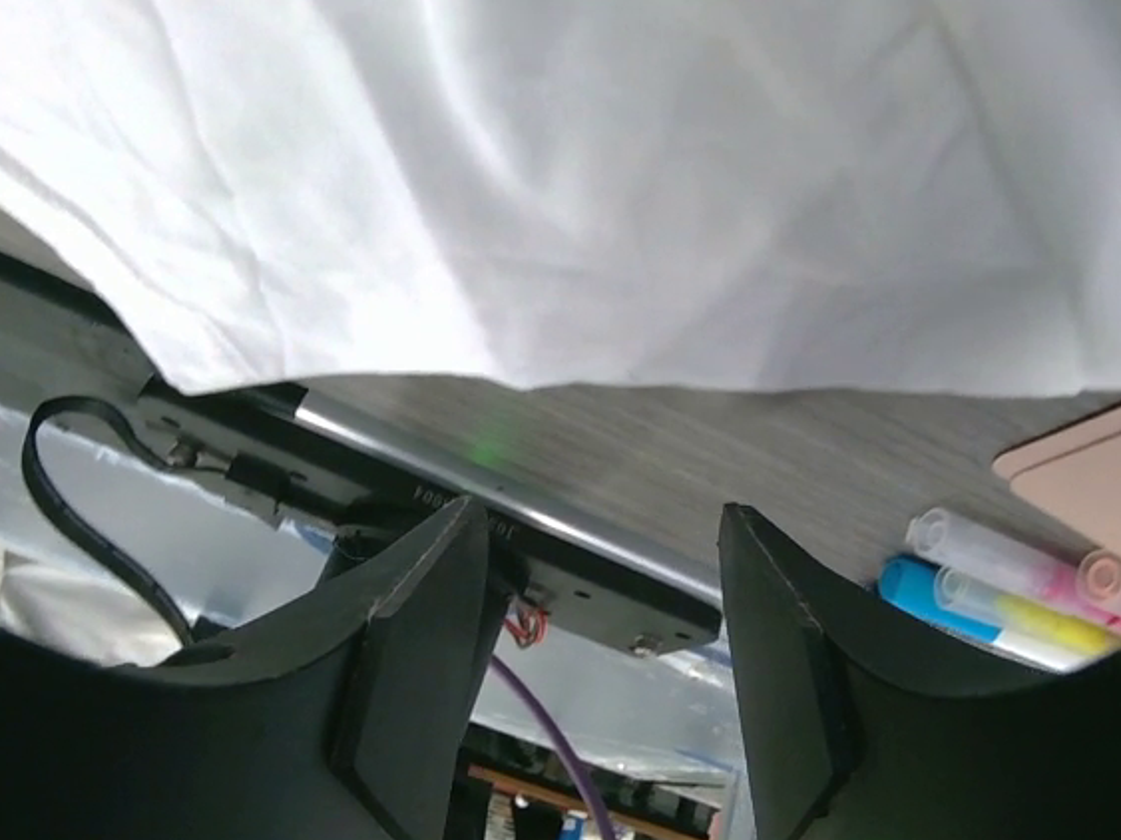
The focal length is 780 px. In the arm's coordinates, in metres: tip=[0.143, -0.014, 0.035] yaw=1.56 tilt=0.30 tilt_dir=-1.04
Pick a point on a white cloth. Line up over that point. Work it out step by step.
White cloth: pixel (910, 166)
Where the gripper would land: (637, 388)
Error right in the picture: about 0.034 m
Error up in the picture: about 0.068 m
Picture right, in the arm's axes = (cos(yaw), sin(yaw)) = (cos(1.56), sin(1.56)) = (0.011, 1.000)
Picture up, in the arm's axes = (-sin(yaw), cos(yaw)) = (-1.000, 0.011)
Move = error right * picture right + error up * picture up = 0.034 * (0.011, 1.000) + 0.068 * (-1.000, 0.011) = (-0.068, 0.035) m
Target = tip + move = (0.143, -0.014) + (-0.068, 0.035) = (0.075, 0.021) m
Distance to move = sqrt((-0.068)^2 + 0.035^2) = 0.076 m
Lined up to begin with (within 0.02 m)? 0.076 >= 0.02, so no
